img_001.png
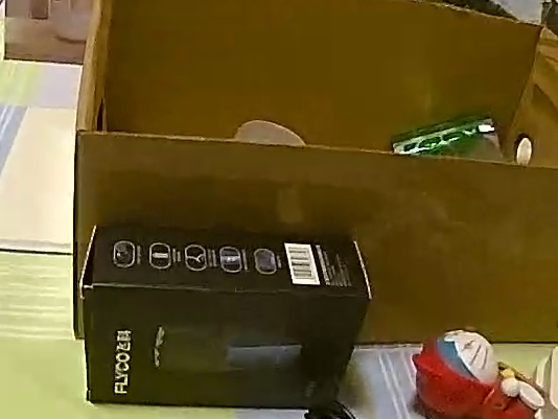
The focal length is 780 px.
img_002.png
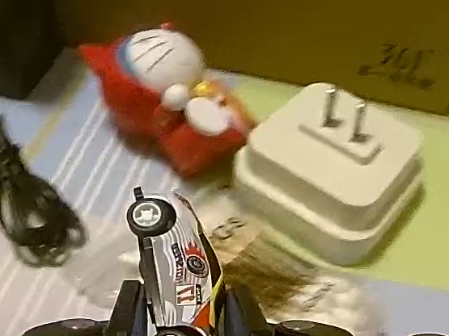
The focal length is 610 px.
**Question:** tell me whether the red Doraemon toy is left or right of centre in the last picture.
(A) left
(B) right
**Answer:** (A)

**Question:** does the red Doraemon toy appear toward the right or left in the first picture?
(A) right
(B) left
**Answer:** (A)

